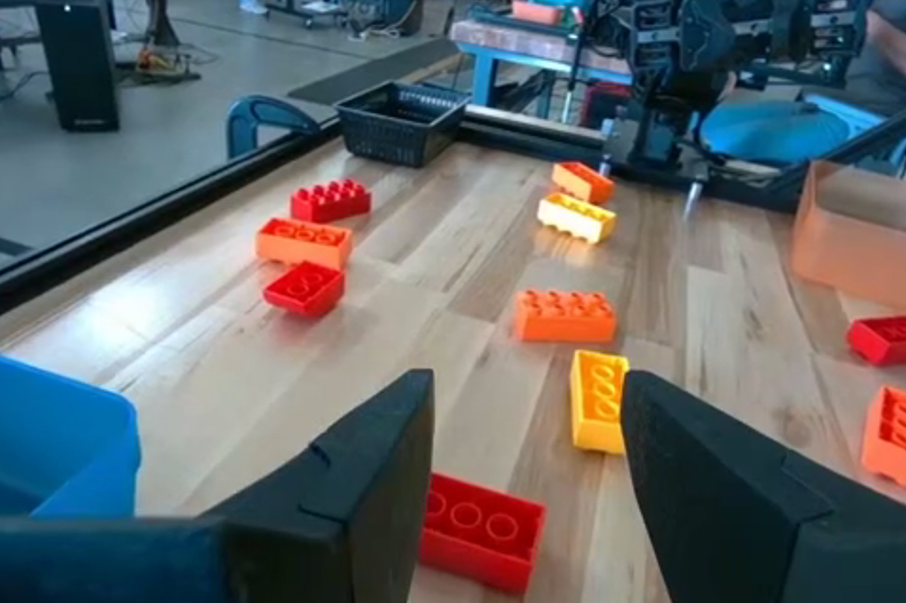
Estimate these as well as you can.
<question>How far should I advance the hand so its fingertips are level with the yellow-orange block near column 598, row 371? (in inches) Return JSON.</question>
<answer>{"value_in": 9.0}</answer>
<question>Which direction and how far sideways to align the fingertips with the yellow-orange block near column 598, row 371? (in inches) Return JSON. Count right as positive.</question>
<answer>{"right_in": 2.3}</answer>
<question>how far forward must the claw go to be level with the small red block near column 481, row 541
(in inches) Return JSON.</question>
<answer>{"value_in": 4.4}</answer>
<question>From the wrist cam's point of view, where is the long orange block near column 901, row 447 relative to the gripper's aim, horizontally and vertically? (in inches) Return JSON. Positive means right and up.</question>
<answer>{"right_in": 8.6, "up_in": -5.4}</answer>
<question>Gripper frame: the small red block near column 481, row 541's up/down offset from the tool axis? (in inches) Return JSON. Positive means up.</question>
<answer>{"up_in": -5.2}</answer>
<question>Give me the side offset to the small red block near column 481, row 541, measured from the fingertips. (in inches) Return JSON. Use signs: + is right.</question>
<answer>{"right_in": -0.4}</answer>
